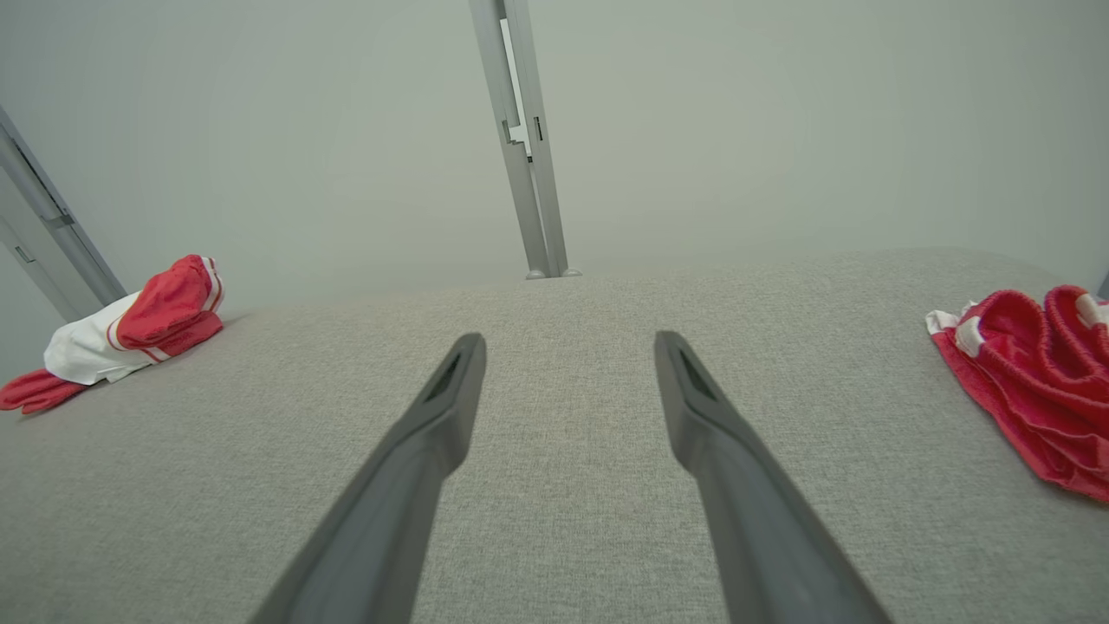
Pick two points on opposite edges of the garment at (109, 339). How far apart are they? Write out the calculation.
Real size ≈ 7.2 cm
Edges: (95, 314), (129, 373)
Size in the image = √((129 − 95)² + (373 − 314)²) = 68 px
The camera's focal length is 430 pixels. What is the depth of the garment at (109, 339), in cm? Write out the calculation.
Distance = focal length × real size ÷ size in the image = 430 × 7.2 ÷ 68 = 45.5 cm
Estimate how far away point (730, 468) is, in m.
0.07
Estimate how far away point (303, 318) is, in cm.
48.4
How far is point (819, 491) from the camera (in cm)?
20.9
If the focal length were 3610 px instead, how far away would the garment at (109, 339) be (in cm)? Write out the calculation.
Distance = focal length × real size ÷ size in the image = 3610 × 7.2 ÷ 68 = 382.2 cm
